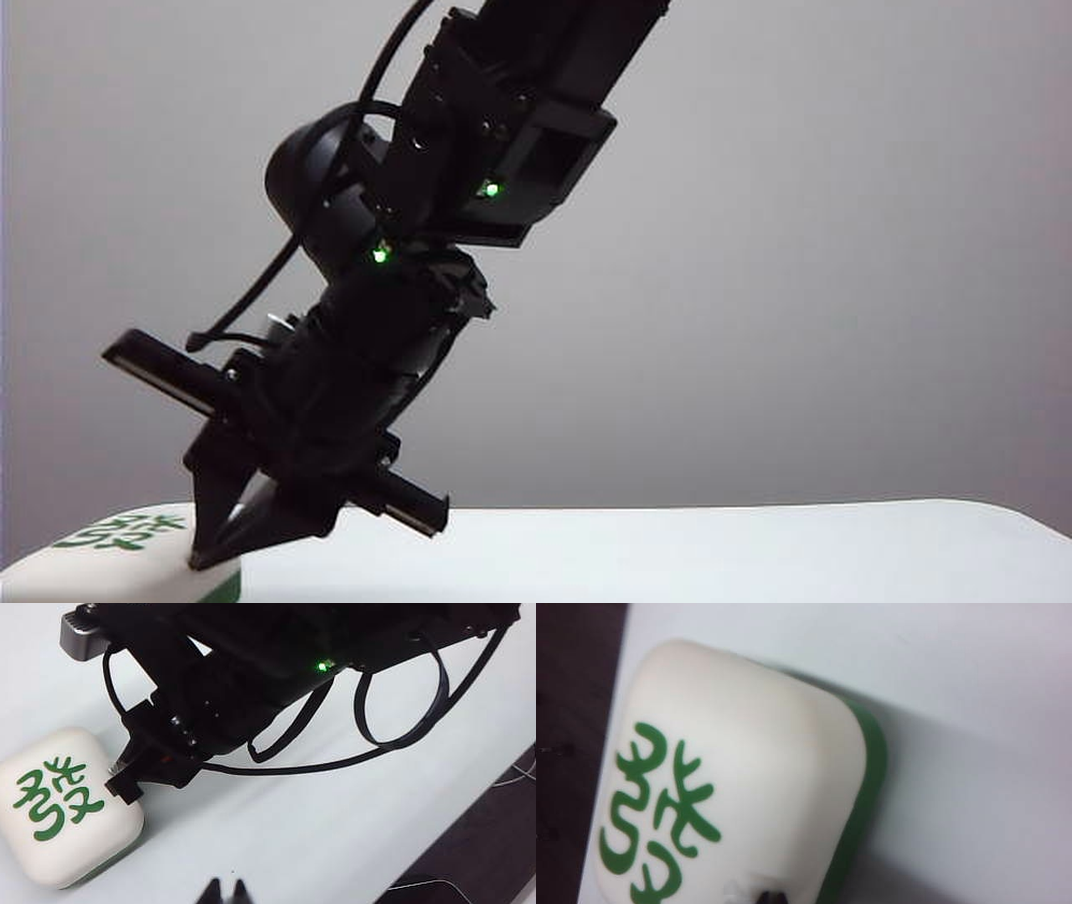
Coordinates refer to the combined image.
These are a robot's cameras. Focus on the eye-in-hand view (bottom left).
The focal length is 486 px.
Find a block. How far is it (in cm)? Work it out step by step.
Location: (65, 804)
Edges: (24, 749), (101, 865)
Apparent span = sqrt((101 - 24)**2 + (865 - 749)**2) = 139 px
Actual span ~ 10.2 cm
Distance from the camera = focal length * actual span / apparent span = 486 * 10.2 / 139 = 35.7 cm
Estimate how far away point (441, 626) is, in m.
0.22
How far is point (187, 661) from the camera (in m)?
0.31
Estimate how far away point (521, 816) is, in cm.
123.1
